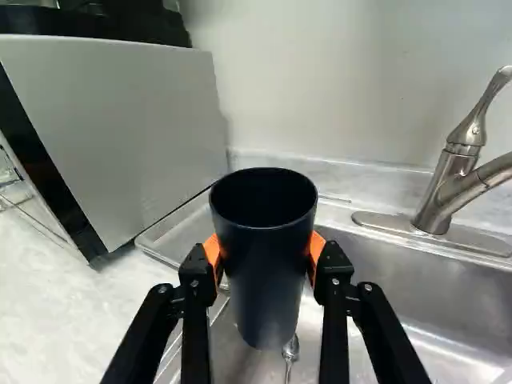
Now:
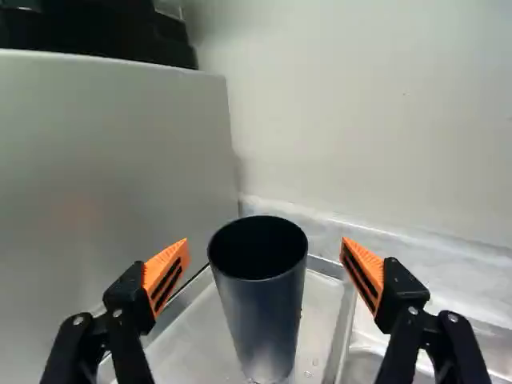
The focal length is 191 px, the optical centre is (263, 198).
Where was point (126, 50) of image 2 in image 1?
[151, 37]
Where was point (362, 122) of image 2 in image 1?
[305, 84]
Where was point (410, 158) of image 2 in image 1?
[335, 107]
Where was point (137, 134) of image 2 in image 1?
[163, 90]
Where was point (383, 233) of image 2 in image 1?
[322, 160]
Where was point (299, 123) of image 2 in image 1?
[266, 86]
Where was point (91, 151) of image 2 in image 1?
[142, 98]
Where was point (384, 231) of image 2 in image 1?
[323, 159]
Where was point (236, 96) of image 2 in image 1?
[220, 67]
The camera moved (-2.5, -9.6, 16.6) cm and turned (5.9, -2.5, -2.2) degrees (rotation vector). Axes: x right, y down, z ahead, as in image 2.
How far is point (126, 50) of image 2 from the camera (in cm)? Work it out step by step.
Match in image 1: (151, 37)
Lens distortion: small
With the camera's turn undone = (151, 37) rotated by (-5.9, 2.5, 2.2) degrees = (175, 68)
Disparity in x = 175 - 126 = 49 px
Pixels from centre = 175 - 263 = -88 px
Depth = (focal length * move right - pixels from centre * move ahead) / disparity = (191 * (-2.5) - (-88) * 16.6) / 49 = (-477.5 - (-1460.8)) / 49 = 983.3 / 49 = 20.1 cm
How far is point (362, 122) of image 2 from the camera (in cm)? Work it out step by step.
Match in image 1: (305, 84)
Lens distortion: small
With the camera's turn undone = (305, 84) rotated by (-5.9, 2.5, 2.2) degrees = (315, 110)
Disparity in x = 315 - 362 = -47 px
Pixels from centre = 315 - 263 = 52 px
Depth = (focal length * move right - pixels from centre * move ahead) / disparity = (191 * (-2.5) - 52 * 16.6) / (-47) = (-477.5 - 863.2) / (-47) = -1340.7 / (-47) = 28.5 cm
